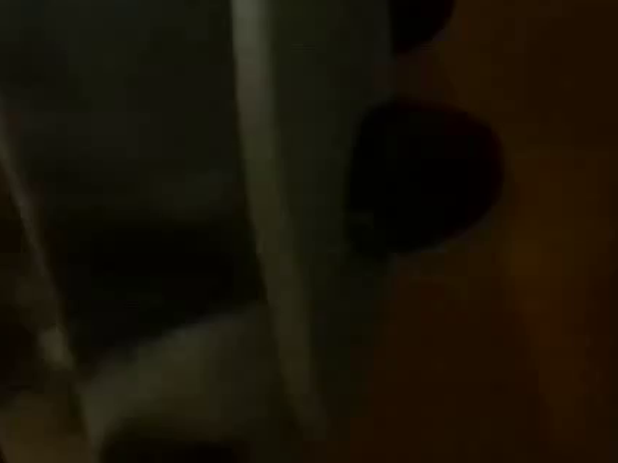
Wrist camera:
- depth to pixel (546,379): 0.357m
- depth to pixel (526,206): 0.326m
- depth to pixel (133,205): 0.122m
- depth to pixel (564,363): 0.354m
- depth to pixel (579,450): 0.372m
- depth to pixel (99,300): 0.127m
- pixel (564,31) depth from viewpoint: 0.302m
